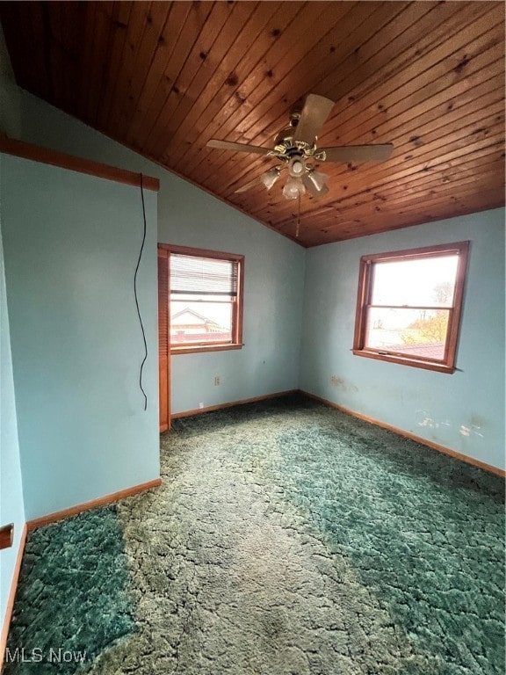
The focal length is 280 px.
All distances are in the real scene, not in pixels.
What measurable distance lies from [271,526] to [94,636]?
1053 millimetres

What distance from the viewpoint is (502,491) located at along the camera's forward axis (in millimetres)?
2289

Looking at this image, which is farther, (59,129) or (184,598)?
(59,129)

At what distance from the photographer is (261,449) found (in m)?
2.83

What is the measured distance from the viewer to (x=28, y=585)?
4.72 feet

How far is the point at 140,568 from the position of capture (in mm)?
1549

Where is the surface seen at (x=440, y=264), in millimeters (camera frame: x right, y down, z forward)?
(1984, -776, 2926)

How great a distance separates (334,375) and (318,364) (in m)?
0.34

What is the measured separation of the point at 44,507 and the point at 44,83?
3360 mm

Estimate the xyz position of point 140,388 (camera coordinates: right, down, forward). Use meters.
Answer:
(-0.85, 0.38, 2.11)

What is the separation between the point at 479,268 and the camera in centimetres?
259

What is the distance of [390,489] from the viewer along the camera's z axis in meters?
2.28

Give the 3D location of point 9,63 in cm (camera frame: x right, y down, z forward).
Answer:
(-187, -210, 213)

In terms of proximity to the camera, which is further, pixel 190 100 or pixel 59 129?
pixel 59 129

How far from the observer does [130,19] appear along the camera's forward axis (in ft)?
5.19

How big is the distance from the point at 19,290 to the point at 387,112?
2.60 meters

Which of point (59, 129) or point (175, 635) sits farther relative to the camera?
point (59, 129)

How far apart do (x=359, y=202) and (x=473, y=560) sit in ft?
9.90

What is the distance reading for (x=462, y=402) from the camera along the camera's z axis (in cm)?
275

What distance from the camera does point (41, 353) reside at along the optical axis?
1747 millimetres

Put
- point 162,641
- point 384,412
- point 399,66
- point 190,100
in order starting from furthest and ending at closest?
point 384,412 → point 190,100 → point 399,66 → point 162,641

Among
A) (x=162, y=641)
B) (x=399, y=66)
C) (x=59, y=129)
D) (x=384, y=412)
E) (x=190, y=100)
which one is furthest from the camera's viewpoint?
(x=384, y=412)

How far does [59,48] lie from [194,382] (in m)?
3.18
